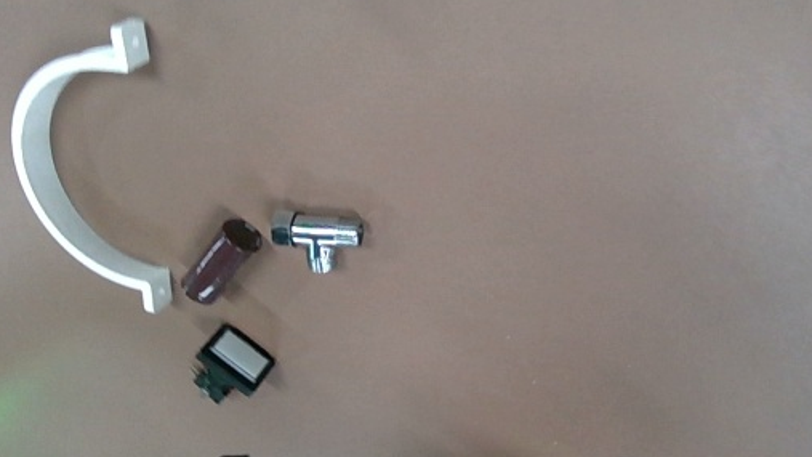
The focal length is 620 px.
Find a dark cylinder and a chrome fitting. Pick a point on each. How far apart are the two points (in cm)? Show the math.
Dark cylinder: pixel (221, 260), depth ≈ 41.7 cm
Chrome fitting: pixel (319, 233), depth ≈ 40.2 cm
Offset across the image ≈ 7.2 cm
Depth offset = 41.7 − 40.2 = 1.5 cm
Total distance = √(offset across the image² + depth offset²) = √(7.2² + 1.5²) = 7.4 cm
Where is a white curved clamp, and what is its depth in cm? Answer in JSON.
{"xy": [36, 159], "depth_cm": 41.8}
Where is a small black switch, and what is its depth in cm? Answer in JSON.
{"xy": [234, 359], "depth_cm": 45.6}
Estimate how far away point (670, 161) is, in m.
0.373
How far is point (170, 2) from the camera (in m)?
0.372
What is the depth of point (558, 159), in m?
0.382
